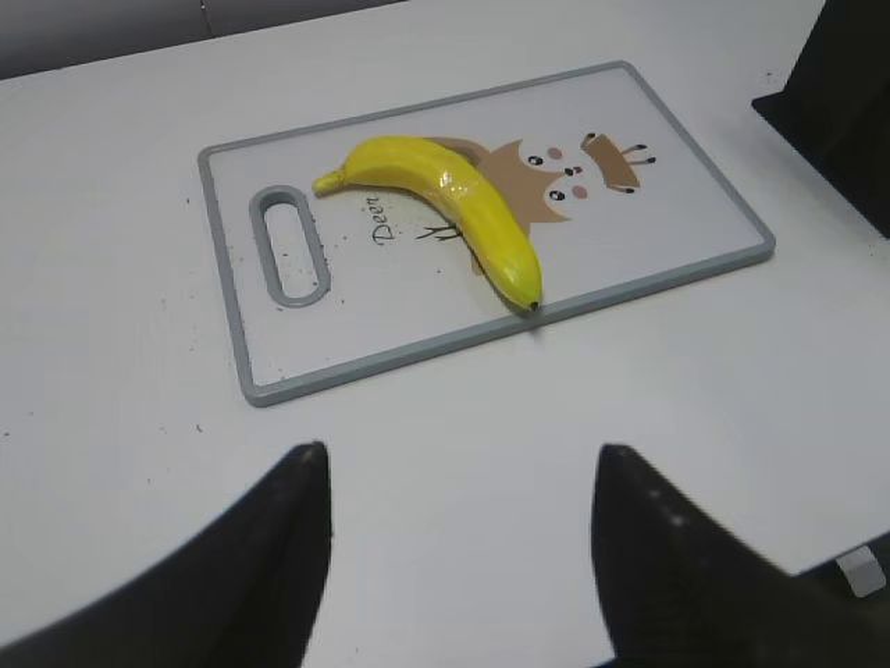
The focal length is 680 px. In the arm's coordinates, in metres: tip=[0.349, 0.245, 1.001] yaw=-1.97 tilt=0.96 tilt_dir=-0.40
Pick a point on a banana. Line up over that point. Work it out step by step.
Banana: pixel (419, 166)
Where the gripper would land: (449, 663)
Error right in the image ~ -0.023 m
Error up in the image ~ 0.292 m
Image right, in the arm's axes = (cos(yaw), sin(yaw)) = (cos(-1.97), sin(-1.97)) = (-0.389, -0.921)
Image up, in the arm's axes = (-sin(yaw), cos(yaw)) = (0.921, -0.389)
Move = error right * image right + error up * image up = -0.023 * (-0.389, -0.921) + 0.292 * (0.921, -0.389) = (0.278, -0.092) m
Target = tip + move = (0.349, 0.245) + (0.278, -0.092) = (0.627, 0.153) m
Length of the move = sqrt(0.278**2 + (-0.092)**2) = 0.293 m
Lined up to begin with (within 0.02 m)? 0.293 >= 0.02, so no
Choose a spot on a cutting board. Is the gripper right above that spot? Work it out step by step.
Cutting board: pixel (353, 284)
Where the gripper would land: (449, 663)
Error right in the image ~ -0.063 m
Error up in the image ~ 0.213 m
Image right, in the arm's axes = (cos(yaw), sin(yaw)) = (cos(-1.97), sin(-1.97)) = (-0.389, -0.921)
Image up, in the arm's axes = (-sin(yaw), cos(yaw)) = (0.921, -0.389)
Move = error right * image right + error up * image up = -0.063 * (-0.389, -0.921) + 0.213 * (0.921, -0.389) = (0.221, -0.025) m
Target = tip + move = (0.349, 0.245) + (0.221, -0.025) = (0.570, 0.220) m
Length of the move = sqrt(0.221**2 + (-0.025)**2) = 0.222 m
Lined up (within 0.02 m)? 0.222 >= 0.02, so no
